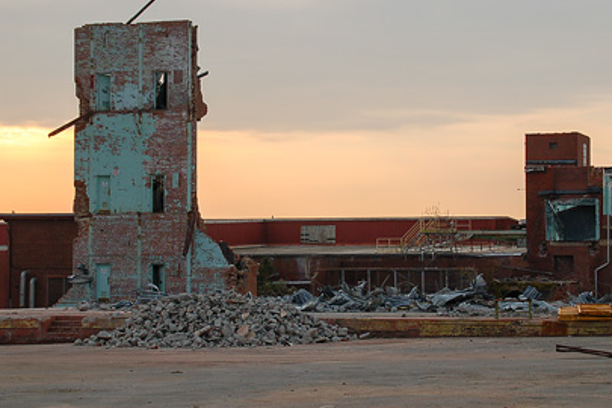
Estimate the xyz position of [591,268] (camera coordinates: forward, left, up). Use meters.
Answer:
(43.71, -10.91, -2.45)

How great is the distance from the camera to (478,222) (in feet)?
207

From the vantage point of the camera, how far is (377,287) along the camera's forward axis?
150 feet

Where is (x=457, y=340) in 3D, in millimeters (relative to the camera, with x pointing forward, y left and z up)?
(27385, -3606, -3263)

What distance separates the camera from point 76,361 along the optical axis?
77.8ft

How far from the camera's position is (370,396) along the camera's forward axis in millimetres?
16466

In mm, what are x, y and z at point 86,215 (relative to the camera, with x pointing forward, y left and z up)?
(42274, 8039, -414)

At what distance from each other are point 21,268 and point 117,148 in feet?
26.4

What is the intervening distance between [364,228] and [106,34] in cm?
2373

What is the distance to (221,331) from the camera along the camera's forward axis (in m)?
28.3

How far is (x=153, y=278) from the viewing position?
42.1 m

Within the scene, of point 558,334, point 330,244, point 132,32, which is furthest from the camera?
point 330,244

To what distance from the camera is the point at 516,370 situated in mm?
19346

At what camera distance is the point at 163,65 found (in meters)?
41.4

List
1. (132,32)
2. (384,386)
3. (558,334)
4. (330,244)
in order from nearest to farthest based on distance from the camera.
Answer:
(384,386)
(558,334)
(132,32)
(330,244)

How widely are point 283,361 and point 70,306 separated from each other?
19.8 meters

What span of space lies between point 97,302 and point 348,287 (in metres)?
9.86

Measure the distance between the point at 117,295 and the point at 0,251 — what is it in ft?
28.7

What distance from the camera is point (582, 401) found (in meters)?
15.3

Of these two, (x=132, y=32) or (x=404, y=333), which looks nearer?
(x=404, y=333)

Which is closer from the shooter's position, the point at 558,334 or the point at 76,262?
the point at 558,334

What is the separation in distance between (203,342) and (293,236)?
116 feet
